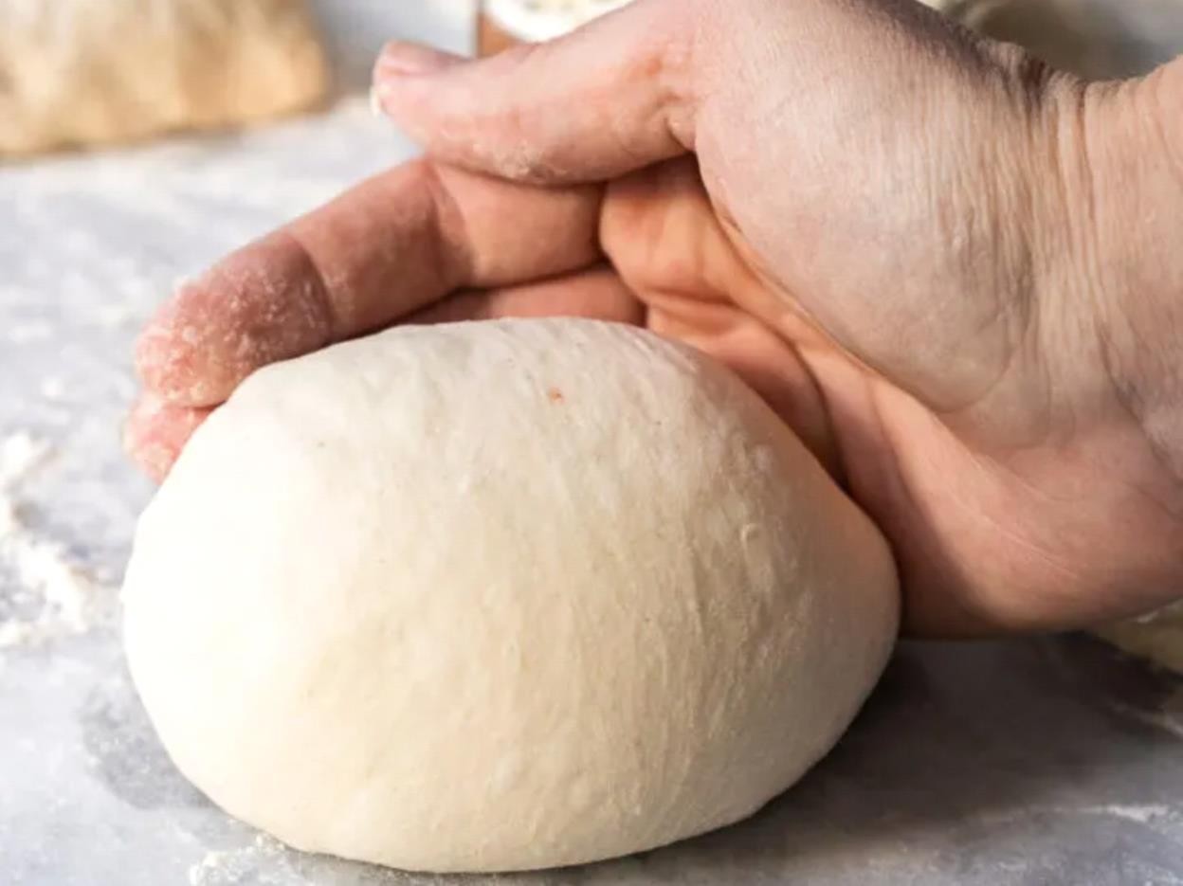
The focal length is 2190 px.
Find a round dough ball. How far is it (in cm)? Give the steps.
Pixel: (503, 598)
Edges: (130, 604), (893, 591)
Span in the image = sqrt((893 - 130)^2 + (604 - 591)^2) = 763 px
Physical span: about 12.5 cm
Distance = focal length * physical span / span in the image = 2190 * 12.5 / 763 = 35.9 cm
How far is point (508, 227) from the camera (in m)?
0.442
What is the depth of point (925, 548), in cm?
41.7
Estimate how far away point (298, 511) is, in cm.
35.7
